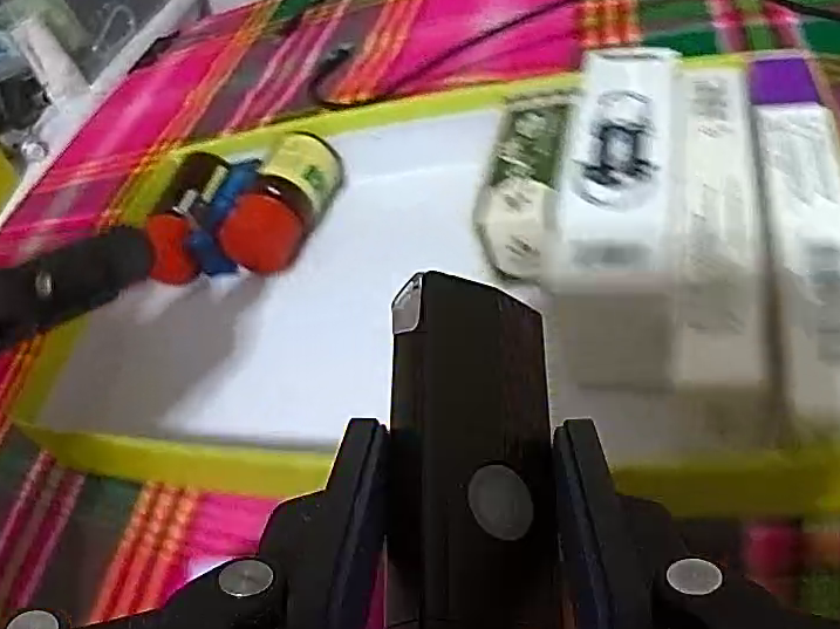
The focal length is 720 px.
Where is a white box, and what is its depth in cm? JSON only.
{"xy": [610, 267], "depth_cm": 17.0}
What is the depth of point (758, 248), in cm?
17.4
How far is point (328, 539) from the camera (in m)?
0.09
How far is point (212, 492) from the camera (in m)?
0.22
